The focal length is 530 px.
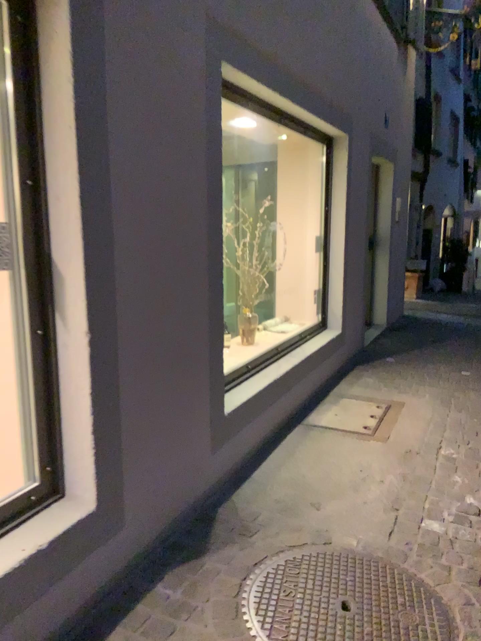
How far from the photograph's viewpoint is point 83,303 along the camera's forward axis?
1750 mm

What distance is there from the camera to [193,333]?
7.80 feet

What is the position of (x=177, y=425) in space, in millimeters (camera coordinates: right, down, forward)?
(-265, 484, 2303)

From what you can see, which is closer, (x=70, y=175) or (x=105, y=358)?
(x=70, y=175)

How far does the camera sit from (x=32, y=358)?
181cm

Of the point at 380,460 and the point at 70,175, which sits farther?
the point at 380,460

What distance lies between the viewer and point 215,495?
102 inches

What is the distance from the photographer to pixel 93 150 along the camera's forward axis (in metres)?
1.70

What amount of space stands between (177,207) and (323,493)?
61.5 inches

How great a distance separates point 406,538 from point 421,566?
0.59 ft

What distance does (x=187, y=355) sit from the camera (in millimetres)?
2348

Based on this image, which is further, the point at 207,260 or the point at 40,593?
the point at 207,260

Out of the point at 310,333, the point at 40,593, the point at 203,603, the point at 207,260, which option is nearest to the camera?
the point at 40,593

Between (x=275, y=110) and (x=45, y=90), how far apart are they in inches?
78.9

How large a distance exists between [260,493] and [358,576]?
71cm

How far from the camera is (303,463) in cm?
300

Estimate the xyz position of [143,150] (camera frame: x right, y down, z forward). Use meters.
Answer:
(-0.35, -0.59, 1.93)

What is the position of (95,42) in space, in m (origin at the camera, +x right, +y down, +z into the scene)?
(-0.45, -0.85, 1.67)

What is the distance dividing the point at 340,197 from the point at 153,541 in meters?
3.47

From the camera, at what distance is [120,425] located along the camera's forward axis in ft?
6.37

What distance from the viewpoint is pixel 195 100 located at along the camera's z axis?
2271 millimetres

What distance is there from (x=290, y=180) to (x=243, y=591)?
3.56 meters

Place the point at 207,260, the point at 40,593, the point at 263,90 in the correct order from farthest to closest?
the point at 263,90
the point at 207,260
the point at 40,593
